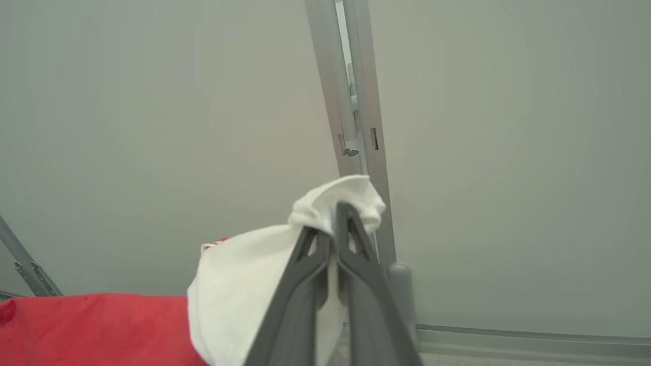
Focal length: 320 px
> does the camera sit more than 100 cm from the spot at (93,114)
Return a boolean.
False
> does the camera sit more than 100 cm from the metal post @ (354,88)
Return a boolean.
False
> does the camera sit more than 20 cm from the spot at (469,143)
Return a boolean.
True
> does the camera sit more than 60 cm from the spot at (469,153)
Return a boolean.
False
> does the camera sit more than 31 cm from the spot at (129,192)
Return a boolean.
True
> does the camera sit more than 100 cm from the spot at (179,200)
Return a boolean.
False
